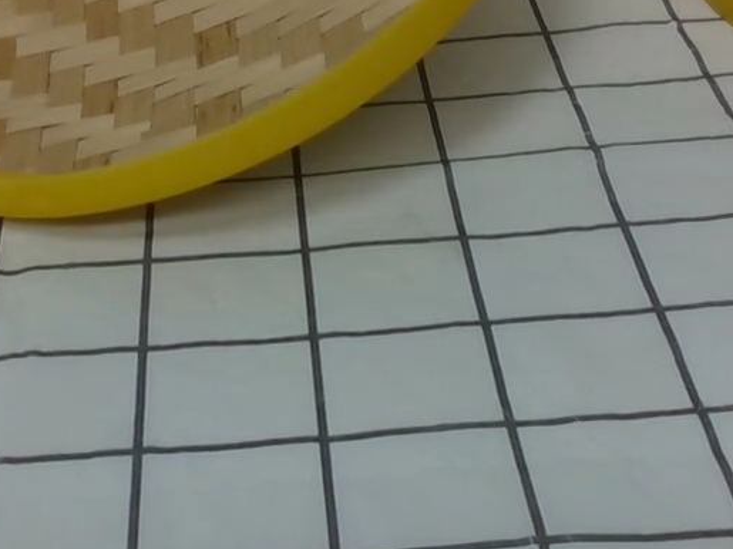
> Find the distance between pixel (373,377) and the camera. Use mm.
339 mm
> Between pixel (661,397) and pixel (557,4), what's the distance? Use mm.
207 mm
> Can you tell how far pixel (723,184) is from the camera? Use mm.
403 mm
> Which is the far one, pixel (661,397) or pixel (557,4)?
pixel (557,4)
> Find the depth of pixel (390,421). Use mm.
326 mm
> camera to pixel (708,32) distance pls
Use mm.
474 mm
> Compute the depth of pixel (3,475) in camera coordinates. Use mm.
313 mm
> Now find how far pixel (723,184) is from pixel (373,377). Use mm.
135 mm
